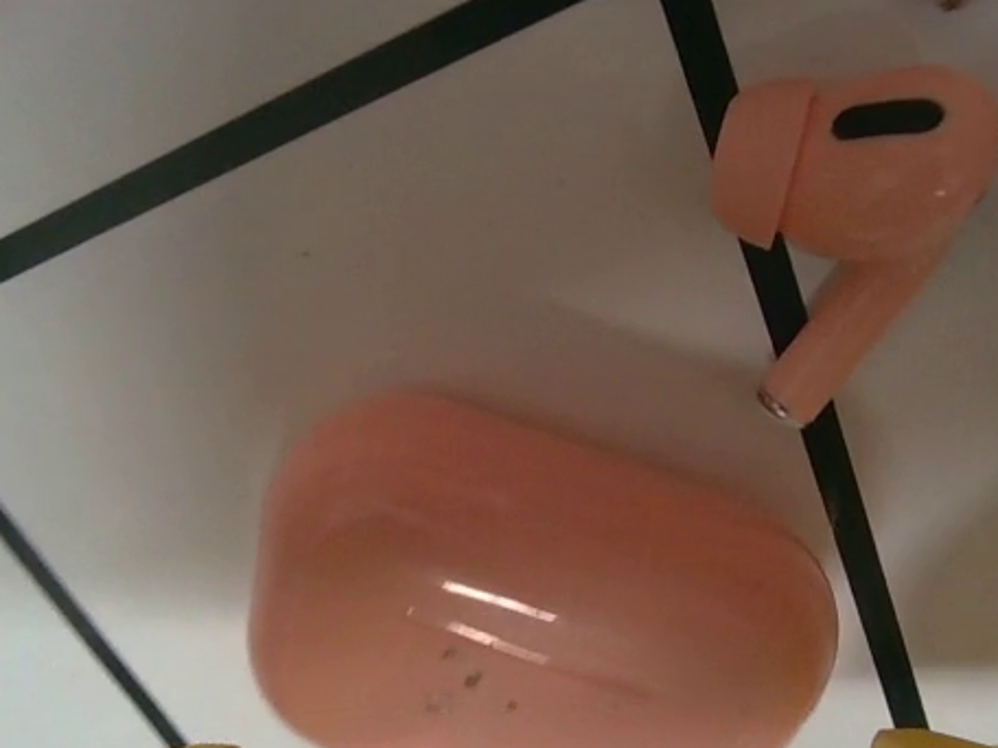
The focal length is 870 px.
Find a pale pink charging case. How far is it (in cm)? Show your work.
Pixel: (524, 620)
Edge pixels: (264, 532), (806, 713)
Size in the image = √((806 - 264)² + (713 - 532)²) = 571 px
True size ≈ 6.2 cm
Distance from the camera = focal length · true size / size in the image = 870 · 6.2 / 571 = 9.4 cm
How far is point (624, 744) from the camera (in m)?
0.095
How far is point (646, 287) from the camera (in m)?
0.085
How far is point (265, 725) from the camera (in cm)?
12.3
